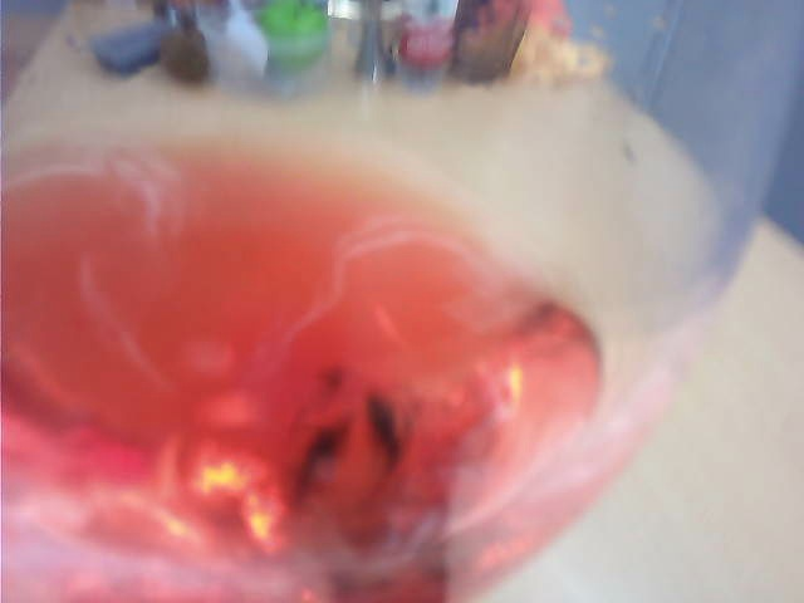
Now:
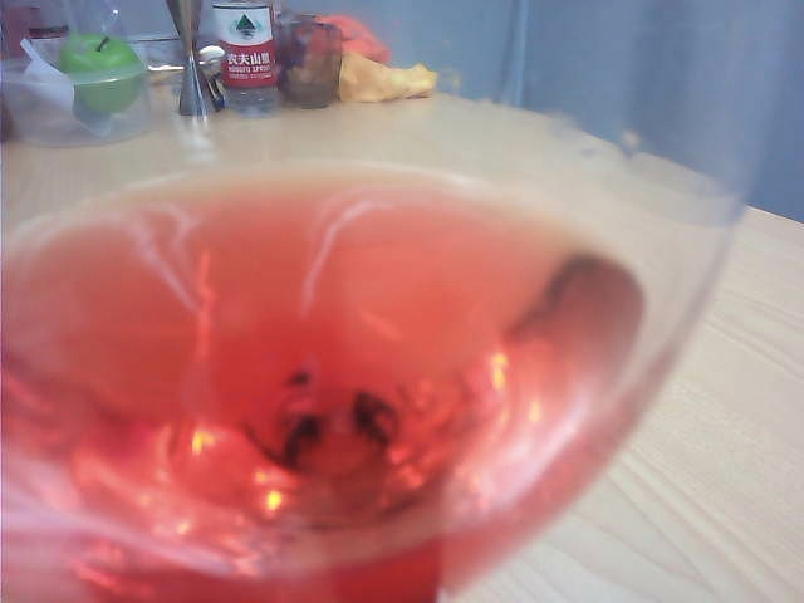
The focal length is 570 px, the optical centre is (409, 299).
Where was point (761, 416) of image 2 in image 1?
[788, 553]
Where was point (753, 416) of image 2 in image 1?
[781, 551]
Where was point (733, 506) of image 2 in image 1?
out of view
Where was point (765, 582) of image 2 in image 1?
out of view
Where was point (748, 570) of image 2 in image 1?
out of view
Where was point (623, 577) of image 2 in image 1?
out of view
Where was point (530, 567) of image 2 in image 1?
out of view
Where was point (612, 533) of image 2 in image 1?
out of view
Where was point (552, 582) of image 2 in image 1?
out of view
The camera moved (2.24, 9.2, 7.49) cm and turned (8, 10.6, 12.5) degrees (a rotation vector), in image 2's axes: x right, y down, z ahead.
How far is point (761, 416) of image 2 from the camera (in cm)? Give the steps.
In image 1: (788, 553)
Lens distortion: small
Corrected for the turn = (788, 553) rotated by (-8, -10.6, -12.5) degrees = (719, 545)
Disparity in y = 545 - 416 = 129 px
Pixels from centre = 545 - 299 = 246 px
Depth = (focal length × move down - pixels from centre × move ahead) / disparity = (570 × 9.2 - 246 × 7.49) / 129 = (5244 - 1842.54) / 129 = 3401.46 / 129 = 26.4 cm
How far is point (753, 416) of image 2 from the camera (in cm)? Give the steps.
In image 1: (781, 551)
Lens distortion: small
Corrected for the turn = (781, 551) rotated by (-8, -10.6, -12.5) degrees = (713, 545)
Disparity in y = 545 - 416 = 129 px
Pixels from centre = 545 - 299 = 246 px
Depth = (focal length × move down - pixels from centre × move ahead) / disparity = (570 × 9.2 - 246 × 7.49) / 129 = (5244 - 1842.54) / 129 = 3401.46 / 129 = 26.4 cm
